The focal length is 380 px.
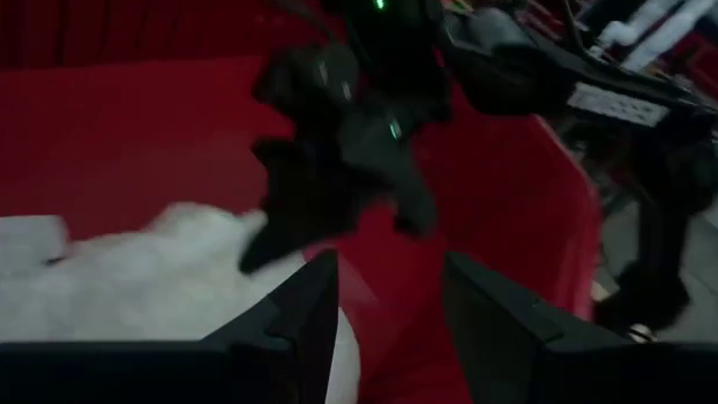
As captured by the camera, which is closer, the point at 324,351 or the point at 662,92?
the point at 324,351

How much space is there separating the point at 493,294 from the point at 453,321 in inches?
0.94

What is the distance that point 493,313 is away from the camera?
0.074 meters

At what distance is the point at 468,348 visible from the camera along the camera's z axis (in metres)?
0.088

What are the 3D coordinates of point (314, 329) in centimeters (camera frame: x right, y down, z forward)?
(-0.8, 2.4, 7.1)

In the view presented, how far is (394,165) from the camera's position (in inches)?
7.84

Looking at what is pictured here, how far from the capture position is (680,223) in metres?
0.414

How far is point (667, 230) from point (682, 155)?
0.412 ft

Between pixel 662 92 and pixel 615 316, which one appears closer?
pixel 662 92

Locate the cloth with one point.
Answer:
(129, 270)

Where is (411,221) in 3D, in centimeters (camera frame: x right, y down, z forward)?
(2.9, 1.0, 20.3)

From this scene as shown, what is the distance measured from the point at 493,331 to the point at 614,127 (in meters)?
0.322

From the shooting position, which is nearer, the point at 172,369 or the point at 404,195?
the point at 172,369

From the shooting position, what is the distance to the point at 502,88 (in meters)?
0.263

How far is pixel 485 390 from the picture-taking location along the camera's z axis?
0.080 meters

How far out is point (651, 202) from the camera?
15.87 inches

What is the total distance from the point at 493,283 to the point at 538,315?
0.053 ft

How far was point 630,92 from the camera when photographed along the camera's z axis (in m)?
0.290
